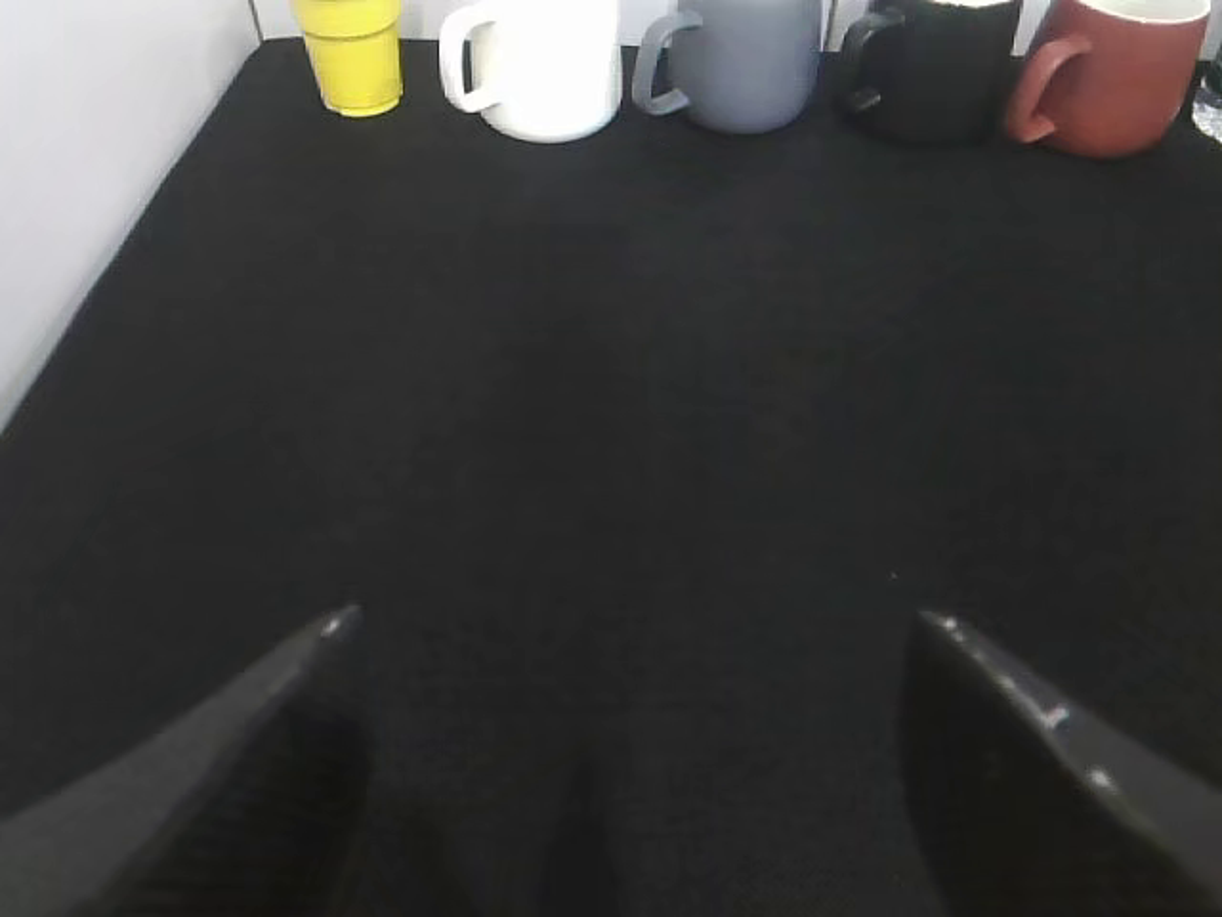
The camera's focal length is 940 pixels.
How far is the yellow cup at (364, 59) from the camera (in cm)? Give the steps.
Real size ~ 5.1 cm
Opposite edges: (310, 59), (400, 59)
Size in the image = 400 - 310 = 90 px
Depth = focal length * real size / size in the image = 940 * 5.1 / 90 = 53.3 cm
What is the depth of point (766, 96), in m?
0.529
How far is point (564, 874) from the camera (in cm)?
26.7
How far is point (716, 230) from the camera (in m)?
0.480
